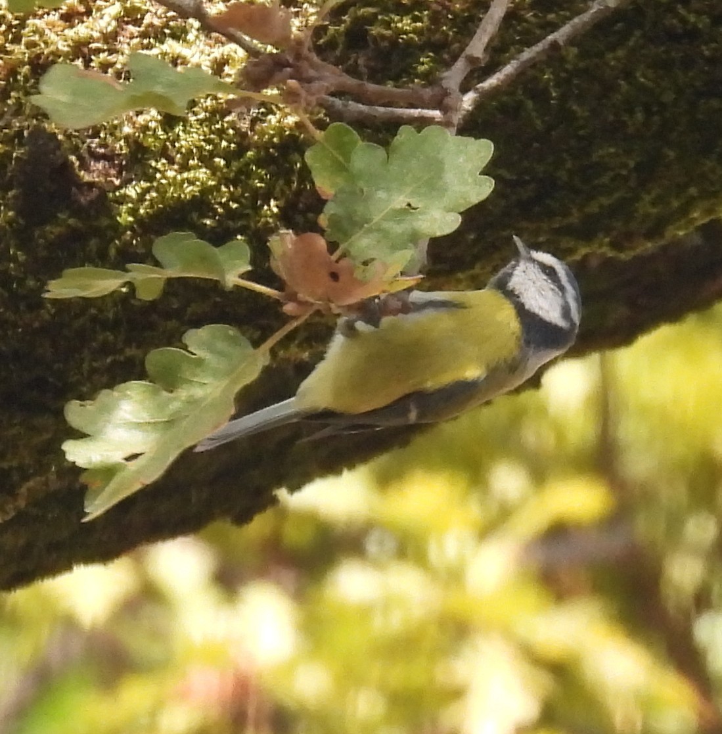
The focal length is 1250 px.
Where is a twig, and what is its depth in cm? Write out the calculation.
Location: (371, 89)
Edges: (307, 71), (439, 104)
Size in pixels = √((439 − 307)² + (104 − 71)²) = 136 px
Real size ≈ 3.6 cm
Depth = focal length × real size / size in pixels = 1250 × 3.6 / 136 = 33.1 cm
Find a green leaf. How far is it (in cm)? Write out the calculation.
Location: (153, 276)
Edges: (46, 290), (249, 252)
Size in pixels = √((249 − 46)² + (290 − 252)²) = 207 px
Real size ≈ 5.0 cm
Depth = focal length × real size / size in pixels = 1250 × 5.0 / 207 = 30.2 cm
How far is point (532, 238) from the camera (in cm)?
44.6
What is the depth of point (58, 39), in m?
0.397
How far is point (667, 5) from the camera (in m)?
0.408
